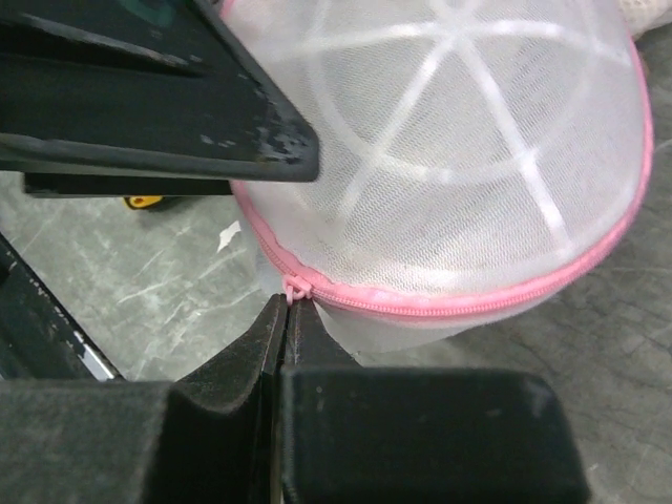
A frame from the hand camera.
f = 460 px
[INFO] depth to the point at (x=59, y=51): 86 millimetres
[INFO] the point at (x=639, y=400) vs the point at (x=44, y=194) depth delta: 69 millimetres
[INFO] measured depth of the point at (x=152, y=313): 293 millimetres
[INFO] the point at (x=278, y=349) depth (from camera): 97 millimetres
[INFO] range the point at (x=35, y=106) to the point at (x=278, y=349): 69 millimetres
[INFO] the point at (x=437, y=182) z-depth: 142 millimetres
